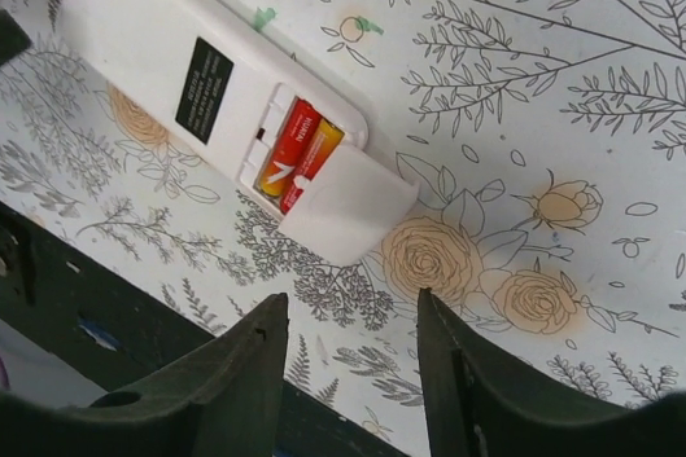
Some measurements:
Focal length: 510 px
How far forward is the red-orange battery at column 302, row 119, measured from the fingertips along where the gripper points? Approximately 6.4 cm
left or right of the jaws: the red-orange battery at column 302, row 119 Left
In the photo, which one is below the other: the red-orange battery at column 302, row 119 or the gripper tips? The gripper tips
